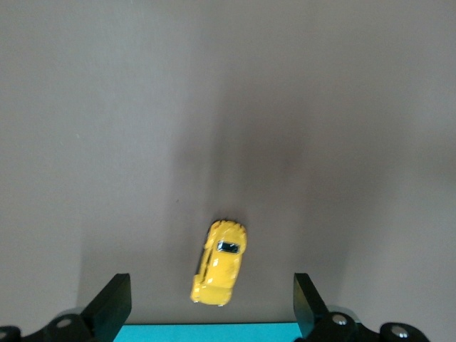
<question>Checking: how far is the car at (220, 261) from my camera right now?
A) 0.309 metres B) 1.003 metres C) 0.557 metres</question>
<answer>A)</answer>
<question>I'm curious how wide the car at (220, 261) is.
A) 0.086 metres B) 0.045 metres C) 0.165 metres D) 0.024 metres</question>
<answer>B)</answer>
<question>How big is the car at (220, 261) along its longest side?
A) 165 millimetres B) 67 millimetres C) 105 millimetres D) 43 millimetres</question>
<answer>C)</answer>
